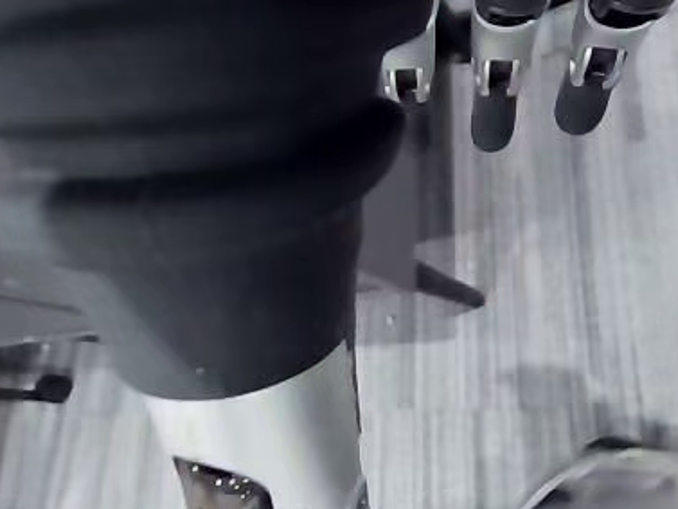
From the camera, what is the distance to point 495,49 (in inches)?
4.92

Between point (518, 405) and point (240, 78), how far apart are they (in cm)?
66.4

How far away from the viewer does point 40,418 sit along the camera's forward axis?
118.7 cm

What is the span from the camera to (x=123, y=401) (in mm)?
1061

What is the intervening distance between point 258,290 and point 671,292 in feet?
2.092

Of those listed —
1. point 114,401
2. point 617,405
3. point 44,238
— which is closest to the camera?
point 44,238

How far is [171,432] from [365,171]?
0.127ft

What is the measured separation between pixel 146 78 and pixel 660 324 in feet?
2.123

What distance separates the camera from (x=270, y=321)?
2.45 inches

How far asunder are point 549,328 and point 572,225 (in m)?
0.135

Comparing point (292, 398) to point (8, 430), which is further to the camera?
point (8, 430)

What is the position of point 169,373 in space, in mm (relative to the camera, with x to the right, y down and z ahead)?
(-18, 13, 63)

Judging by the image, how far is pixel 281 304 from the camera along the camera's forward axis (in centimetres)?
6.2

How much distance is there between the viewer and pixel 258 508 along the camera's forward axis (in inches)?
2.79

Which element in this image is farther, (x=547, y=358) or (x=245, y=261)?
(x=547, y=358)

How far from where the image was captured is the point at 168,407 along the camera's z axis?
0.217ft

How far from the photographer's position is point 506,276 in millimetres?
695

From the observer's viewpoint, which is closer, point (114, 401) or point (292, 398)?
point (292, 398)

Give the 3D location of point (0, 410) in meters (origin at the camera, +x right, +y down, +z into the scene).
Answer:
(-0.716, 0.336, 1.276)

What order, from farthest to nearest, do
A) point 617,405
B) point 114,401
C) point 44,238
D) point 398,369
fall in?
point 114,401 > point 398,369 > point 617,405 > point 44,238

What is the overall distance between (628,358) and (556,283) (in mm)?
123

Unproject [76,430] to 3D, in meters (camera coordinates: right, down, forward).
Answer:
(-0.490, 0.334, 1.110)

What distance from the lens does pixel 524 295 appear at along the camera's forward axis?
0.672 meters
